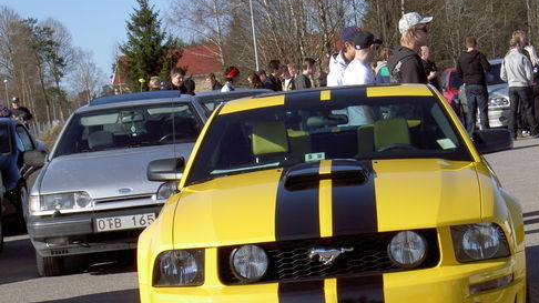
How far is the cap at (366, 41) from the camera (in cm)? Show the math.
Edges: (353, 41), (382, 41)
Physical span ≈ 24.2 cm
Span in the image = 382 − 353 = 29 px
Focal length ≈ 1720 px
Distance from the camera = focal length × physical span ÷ span in the image = 1720 × 24.2 ÷ 29 = 1435.3 cm
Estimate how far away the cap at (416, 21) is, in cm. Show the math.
Edges: (398, 30), (432, 16)
Physical span ≈ 28.7 cm
Span in the image = √((432 − 398)² + (30 − 16)²) = 37 px
Distance from the camera = focal length × physical span ÷ span in the image = 1720 × 28.7 ÷ 37 = 1334.2 cm
